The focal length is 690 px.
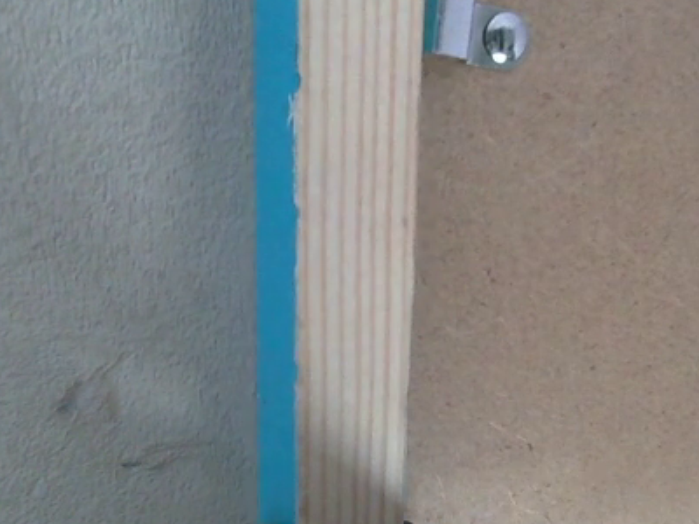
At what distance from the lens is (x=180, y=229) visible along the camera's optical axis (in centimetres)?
9.0

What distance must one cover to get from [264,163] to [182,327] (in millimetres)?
25

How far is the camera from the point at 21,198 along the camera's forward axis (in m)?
0.083

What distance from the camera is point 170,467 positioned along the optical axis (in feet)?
0.305

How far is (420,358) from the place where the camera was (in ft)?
0.331

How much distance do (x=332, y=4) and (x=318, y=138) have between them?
0.014 m

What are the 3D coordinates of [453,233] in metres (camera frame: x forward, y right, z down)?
(0.100, 0.015, -0.004)

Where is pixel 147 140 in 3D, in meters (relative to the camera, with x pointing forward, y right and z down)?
(0.087, -0.026, -0.015)

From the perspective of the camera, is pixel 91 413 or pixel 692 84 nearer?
pixel 91 413

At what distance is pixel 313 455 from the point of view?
0.254 ft

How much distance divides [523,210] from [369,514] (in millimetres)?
50

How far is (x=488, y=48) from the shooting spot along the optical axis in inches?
3.71

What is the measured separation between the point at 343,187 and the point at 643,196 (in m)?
0.058

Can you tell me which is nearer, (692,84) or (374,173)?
(374,173)

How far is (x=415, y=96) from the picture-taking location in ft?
0.252

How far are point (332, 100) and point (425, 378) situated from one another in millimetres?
46

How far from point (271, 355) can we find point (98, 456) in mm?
28

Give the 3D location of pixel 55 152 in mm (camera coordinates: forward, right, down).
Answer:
(84, -36, -13)

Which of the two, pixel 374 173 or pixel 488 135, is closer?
pixel 374 173

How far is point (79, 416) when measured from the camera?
0.088 m

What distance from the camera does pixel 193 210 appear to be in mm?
90
